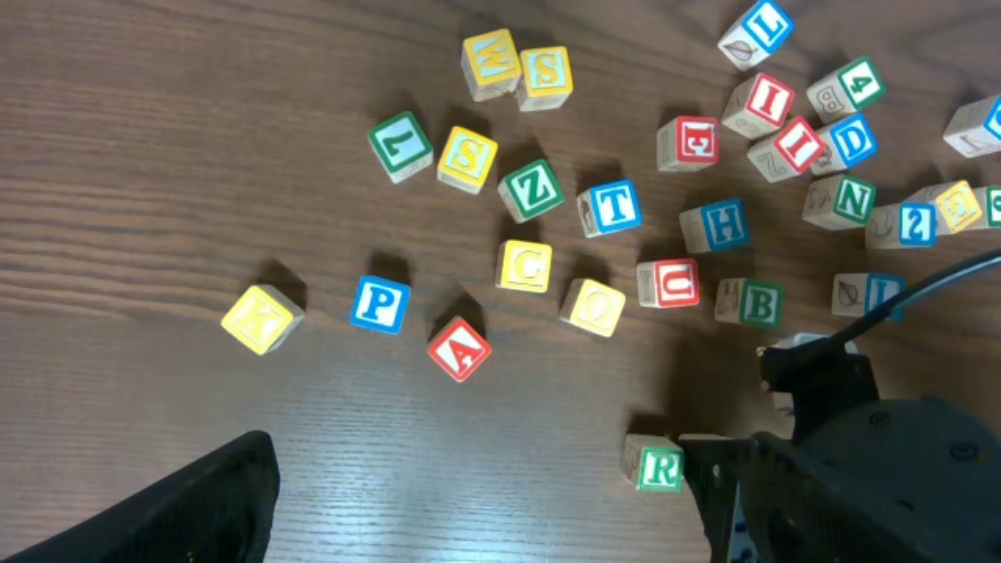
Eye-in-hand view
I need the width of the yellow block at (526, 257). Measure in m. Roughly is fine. approx. 0.03 m
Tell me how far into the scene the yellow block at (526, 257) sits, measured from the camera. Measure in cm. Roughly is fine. approx. 32 cm
